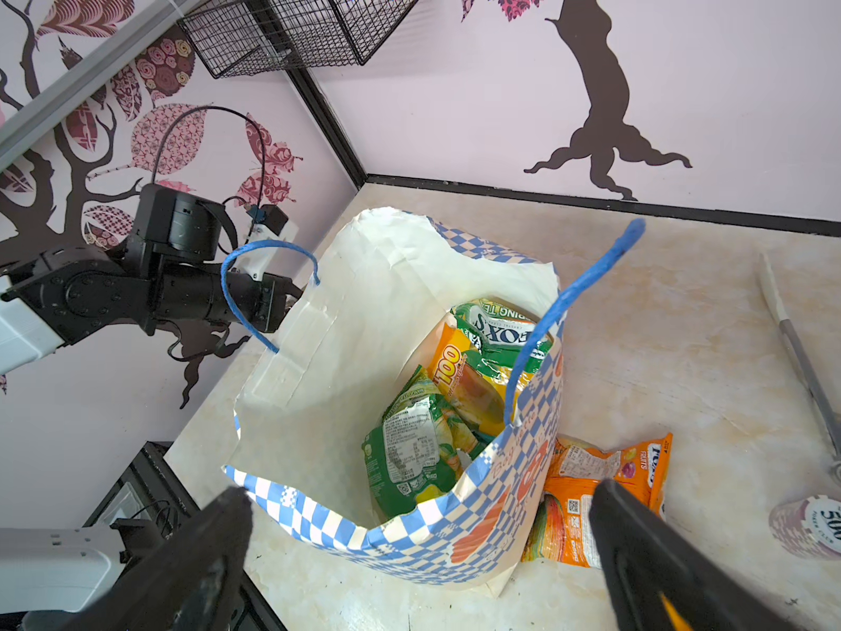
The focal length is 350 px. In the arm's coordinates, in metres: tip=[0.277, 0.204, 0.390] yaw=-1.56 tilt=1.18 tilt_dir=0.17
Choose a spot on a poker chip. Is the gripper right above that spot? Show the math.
Poker chip: pixel (823, 527)
Going straight down, the gripper lands at: (552, 585)
Gap right in the image: about 0.215 m
Gap up in the image: about 0.030 m
Image right, in the arm's axes = (cos(yaw), sin(yaw)) = (cos(-1.56), sin(-1.56)) = (0.011, -1.000)
Image up, in the arm's axes = (-sin(yaw), cos(yaw)) = (1.000, 0.011)
Move = gap right * image right + gap up * image up = 0.215 * (0.011, -1.000) + 0.030 * (1.000, 0.011) = (0.032, -0.215) m
Target = tip + move = (0.277, 0.204) + (0.032, -0.215) = (0.309, -0.011) m
Length of the move = sqrt(0.032^2 + (-0.215)^2) = 0.217 m
Lined up (within 0.02 m)? 0.217 >= 0.02, so no
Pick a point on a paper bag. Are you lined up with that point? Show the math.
Paper bag: pixel (312, 339)
Going straight down, the gripper lands at: (552, 585)
Gap right in the image: about -0.178 m
Gap up in the image: about 0.181 m
Image right, in the arm's axes = (cos(yaw), sin(yaw)) = (cos(-1.56), sin(-1.56)) = (0.011, -1.000)
Image up, in the arm's axes = (-sin(yaw), cos(yaw)) = (1.000, 0.011)
Move = gap right * image right + gap up * image up = -0.178 * (0.011, -1.000) + 0.181 * (1.000, 0.011) = (0.179, 0.180) m
Target = tip + move = (0.277, 0.204) + (0.179, 0.180) = (0.456, 0.384) m
Length of the move = sqrt(0.179^2 + 0.180^2) = 0.254 m
Lined up (within 0.02 m)? 0.254 >= 0.02, so no
